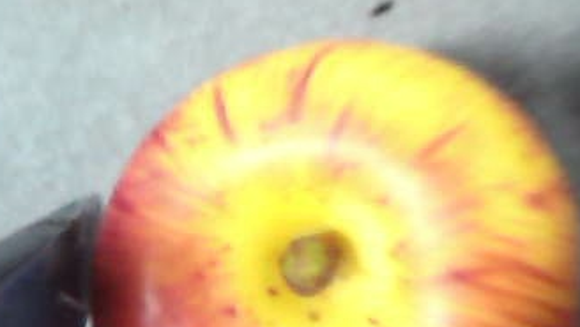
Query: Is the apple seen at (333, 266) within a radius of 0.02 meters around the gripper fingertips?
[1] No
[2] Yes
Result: [1]
